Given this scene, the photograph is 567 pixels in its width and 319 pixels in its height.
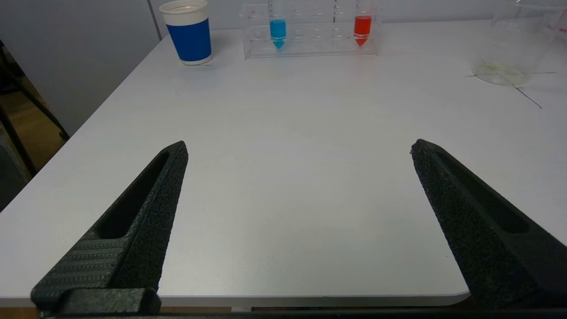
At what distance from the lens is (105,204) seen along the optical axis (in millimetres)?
278

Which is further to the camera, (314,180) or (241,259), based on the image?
(314,180)

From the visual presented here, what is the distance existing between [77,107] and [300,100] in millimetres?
820

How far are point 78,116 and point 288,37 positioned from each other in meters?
0.77

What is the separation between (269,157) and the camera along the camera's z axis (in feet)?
1.04

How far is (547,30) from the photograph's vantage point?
36.3 centimetres

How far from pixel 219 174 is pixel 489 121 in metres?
0.33

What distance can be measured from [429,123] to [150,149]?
337 mm

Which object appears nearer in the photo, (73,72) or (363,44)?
(363,44)

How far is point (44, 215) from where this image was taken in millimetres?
271

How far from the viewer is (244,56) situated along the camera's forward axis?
529 millimetres

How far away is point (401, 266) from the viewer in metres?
0.22

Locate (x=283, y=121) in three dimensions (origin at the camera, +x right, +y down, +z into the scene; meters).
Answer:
(0.004, -0.046, 0.365)

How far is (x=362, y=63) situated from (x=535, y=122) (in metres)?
0.25

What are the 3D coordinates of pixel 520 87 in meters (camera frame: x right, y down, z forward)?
(0.337, -0.099, 0.398)

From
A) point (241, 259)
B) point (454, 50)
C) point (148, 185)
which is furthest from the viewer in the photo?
point (454, 50)

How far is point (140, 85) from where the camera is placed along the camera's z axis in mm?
461

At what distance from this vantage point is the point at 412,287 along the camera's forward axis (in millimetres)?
204

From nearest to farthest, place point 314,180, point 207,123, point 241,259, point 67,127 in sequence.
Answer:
point 241,259
point 314,180
point 207,123
point 67,127

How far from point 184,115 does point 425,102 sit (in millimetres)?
325

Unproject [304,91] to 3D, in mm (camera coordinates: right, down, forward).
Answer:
(36, -96, 418)

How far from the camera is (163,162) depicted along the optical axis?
102 mm

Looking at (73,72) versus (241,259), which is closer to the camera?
(241,259)
